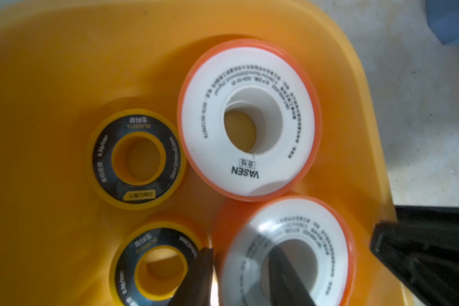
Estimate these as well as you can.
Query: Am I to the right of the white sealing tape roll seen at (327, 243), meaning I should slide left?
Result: No.
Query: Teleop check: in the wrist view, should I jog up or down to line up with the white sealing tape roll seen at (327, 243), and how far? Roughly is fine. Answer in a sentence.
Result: Move 1 centimetre up.
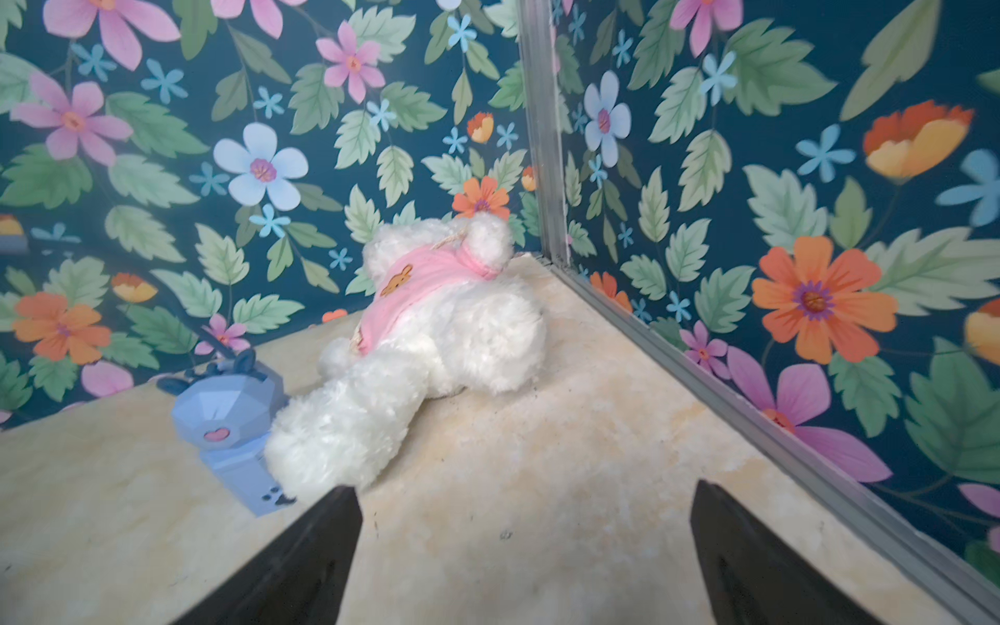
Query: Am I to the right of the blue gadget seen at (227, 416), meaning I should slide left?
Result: Yes.
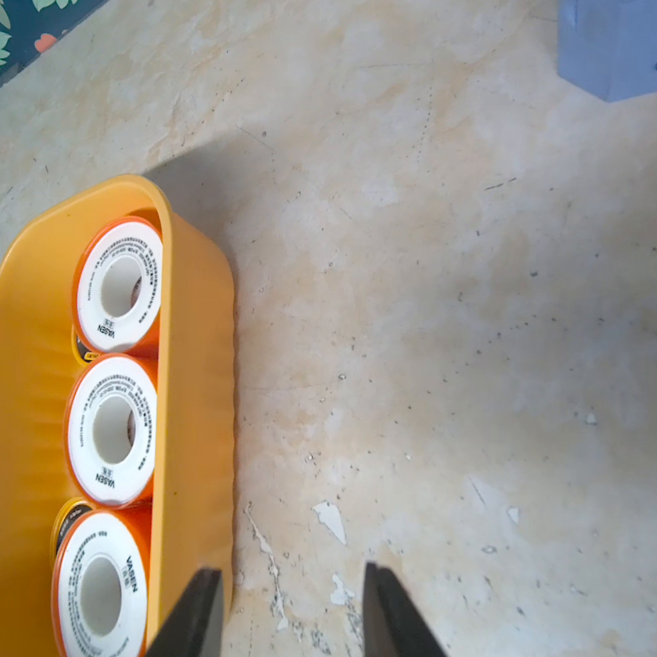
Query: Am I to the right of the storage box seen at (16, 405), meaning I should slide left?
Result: Yes.
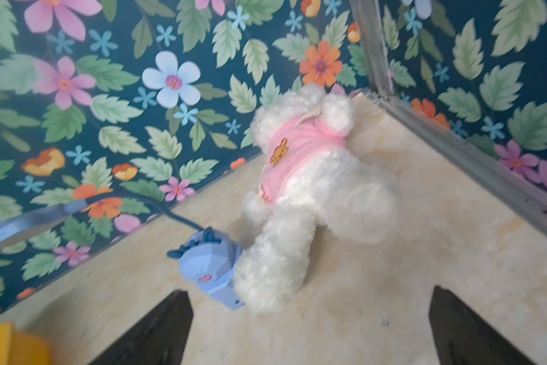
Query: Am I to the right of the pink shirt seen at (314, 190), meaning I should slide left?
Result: No.
